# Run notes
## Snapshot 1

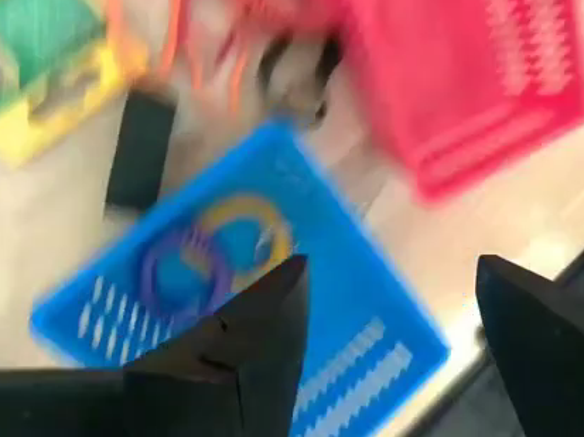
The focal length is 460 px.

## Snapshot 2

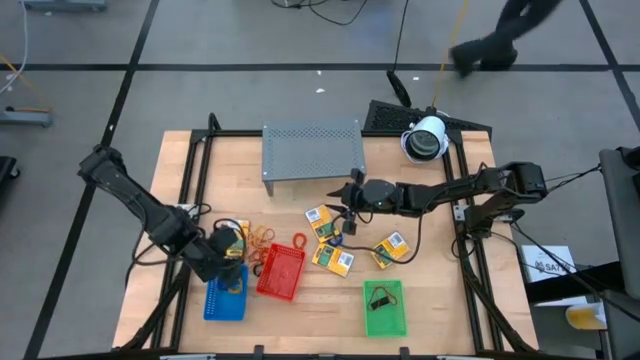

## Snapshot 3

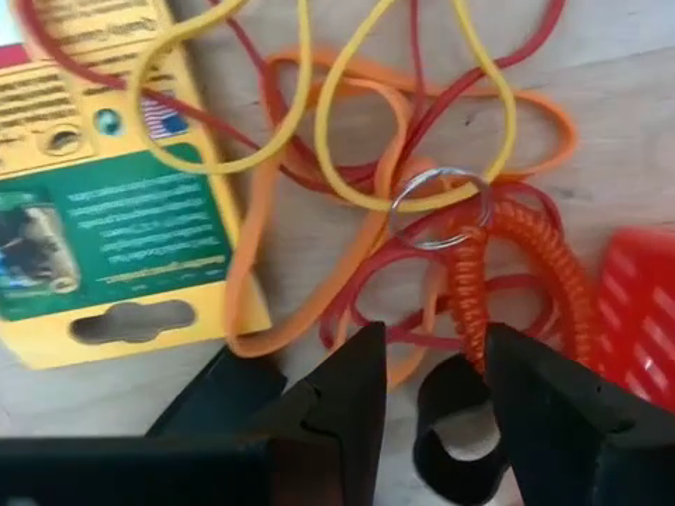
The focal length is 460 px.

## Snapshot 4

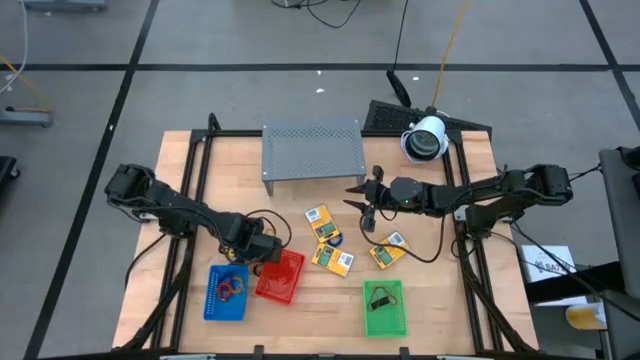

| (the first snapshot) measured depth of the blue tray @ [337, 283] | 0.264 m. |
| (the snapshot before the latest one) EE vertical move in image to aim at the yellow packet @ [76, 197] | Up. |
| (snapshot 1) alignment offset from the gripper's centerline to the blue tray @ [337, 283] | 0.020 m to the left and 0.085 m down. |
